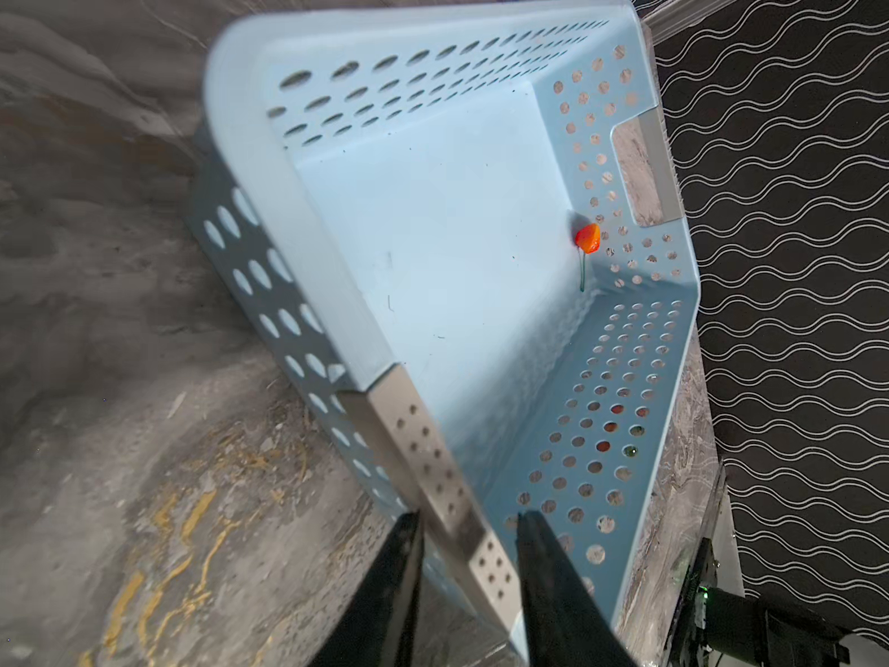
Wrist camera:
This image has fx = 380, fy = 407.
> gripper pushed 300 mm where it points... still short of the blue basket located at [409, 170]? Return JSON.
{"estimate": false}
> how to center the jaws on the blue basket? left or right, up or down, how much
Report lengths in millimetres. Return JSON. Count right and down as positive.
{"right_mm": -34, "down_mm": -65}
